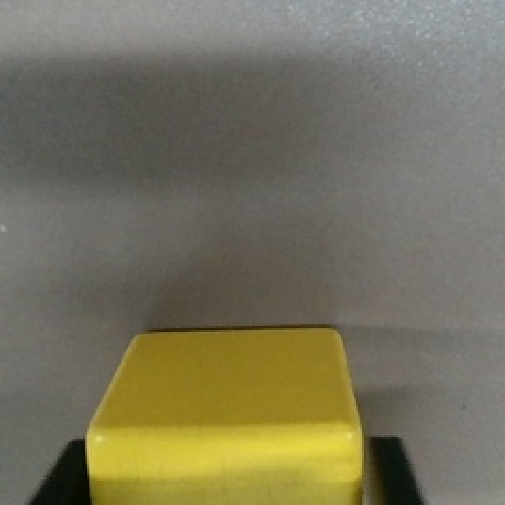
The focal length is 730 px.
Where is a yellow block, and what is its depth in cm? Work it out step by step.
Location: (227, 434)
Edge pixels: (93, 491), (360, 491)
Size in pixels = 360 - 93 = 267 px
True size ~ 4.7 cm
Depth = focal length * true size / size in pixels = 730 * 4.7 / 267 = 12.9 cm
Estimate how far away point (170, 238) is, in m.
0.17
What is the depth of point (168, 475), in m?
0.13
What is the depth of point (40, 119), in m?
0.16
